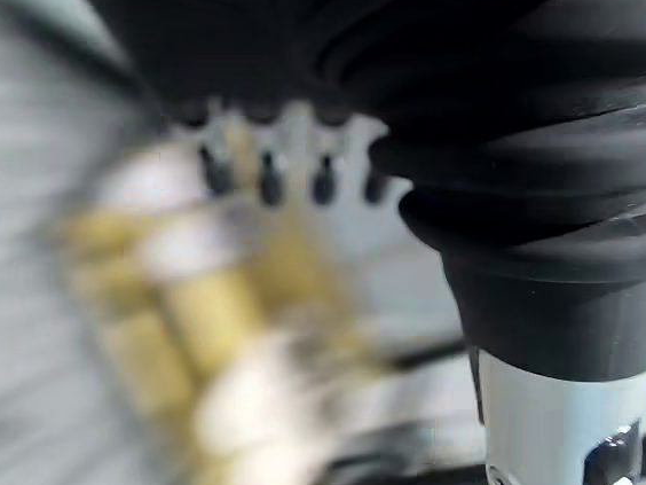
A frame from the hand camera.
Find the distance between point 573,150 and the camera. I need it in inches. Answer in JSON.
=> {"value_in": 2.5}
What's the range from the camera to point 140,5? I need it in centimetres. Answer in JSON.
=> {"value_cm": 7.5}
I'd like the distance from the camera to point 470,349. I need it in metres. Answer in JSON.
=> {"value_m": 0.107}
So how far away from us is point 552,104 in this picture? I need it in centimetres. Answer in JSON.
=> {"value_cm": 6.2}
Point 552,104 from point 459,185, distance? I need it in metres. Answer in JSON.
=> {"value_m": 0.020}
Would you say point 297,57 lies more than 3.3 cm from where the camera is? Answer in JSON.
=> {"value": true}
